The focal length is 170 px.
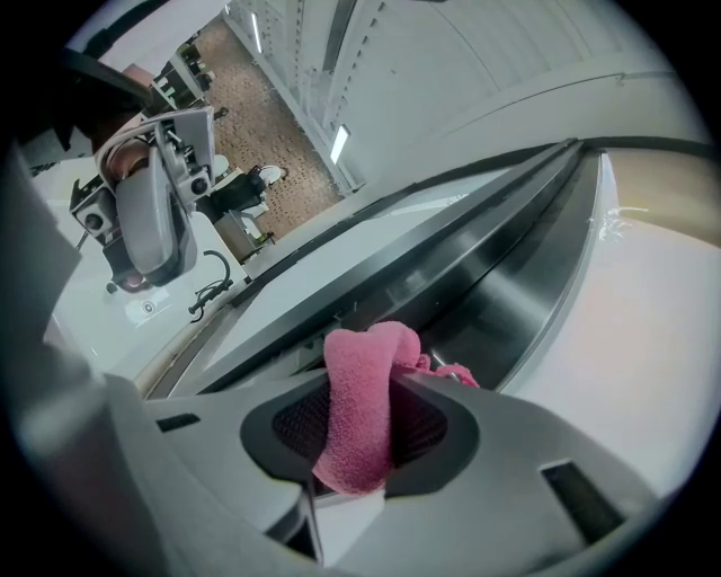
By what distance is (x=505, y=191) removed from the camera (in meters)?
0.187

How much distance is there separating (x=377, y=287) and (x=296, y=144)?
12.478 feet

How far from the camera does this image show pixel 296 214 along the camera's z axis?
2.997 meters

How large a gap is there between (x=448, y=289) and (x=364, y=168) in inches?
113.62

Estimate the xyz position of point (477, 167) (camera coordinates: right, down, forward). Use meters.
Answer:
(0.789, -0.804, 0.914)

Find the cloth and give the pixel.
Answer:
(362, 411)

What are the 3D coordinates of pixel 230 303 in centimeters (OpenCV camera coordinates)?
(-134.1, 20.4, 147.1)

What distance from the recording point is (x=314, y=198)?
2997mm

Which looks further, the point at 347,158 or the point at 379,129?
the point at 347,158

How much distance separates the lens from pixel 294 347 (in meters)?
0.151

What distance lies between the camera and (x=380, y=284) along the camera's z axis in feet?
0.530

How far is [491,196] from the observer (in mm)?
182

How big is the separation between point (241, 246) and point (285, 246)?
0.908 metres

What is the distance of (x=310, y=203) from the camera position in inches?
118.10

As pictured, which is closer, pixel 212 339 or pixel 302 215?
pixel 212 339

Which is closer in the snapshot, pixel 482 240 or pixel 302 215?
pixel 482 240

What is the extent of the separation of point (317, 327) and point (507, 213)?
0.242 meters

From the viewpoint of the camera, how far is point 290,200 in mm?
2886
